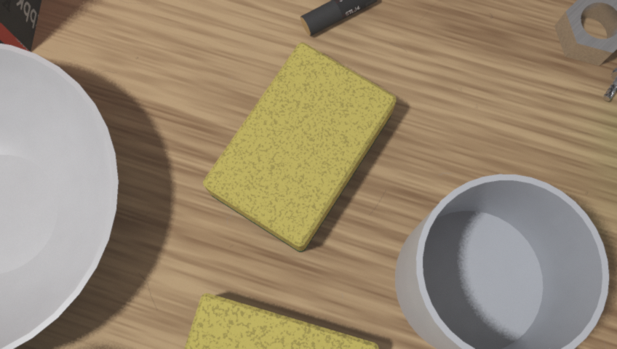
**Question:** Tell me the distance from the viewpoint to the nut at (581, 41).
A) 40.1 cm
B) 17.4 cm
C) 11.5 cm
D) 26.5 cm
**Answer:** A) 40.1 cm

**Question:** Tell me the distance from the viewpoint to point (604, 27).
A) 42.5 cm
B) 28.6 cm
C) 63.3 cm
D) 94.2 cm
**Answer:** A) 42.5 cm

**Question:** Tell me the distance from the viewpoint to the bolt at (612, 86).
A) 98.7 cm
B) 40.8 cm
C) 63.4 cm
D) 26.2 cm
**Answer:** B) 40.8 cm

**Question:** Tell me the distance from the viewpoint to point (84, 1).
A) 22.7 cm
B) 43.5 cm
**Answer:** B) 43.5 cm

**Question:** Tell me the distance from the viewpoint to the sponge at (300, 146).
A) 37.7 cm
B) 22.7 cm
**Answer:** A) 37.7 cm

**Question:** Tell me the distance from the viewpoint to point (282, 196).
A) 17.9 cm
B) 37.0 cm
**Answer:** B) 37.0 cm

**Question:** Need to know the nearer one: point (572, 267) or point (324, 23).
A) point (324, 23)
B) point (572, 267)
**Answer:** B) point (572, 267)

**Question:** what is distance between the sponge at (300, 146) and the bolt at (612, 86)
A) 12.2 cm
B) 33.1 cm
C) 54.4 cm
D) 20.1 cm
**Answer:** D) 20.1 cm

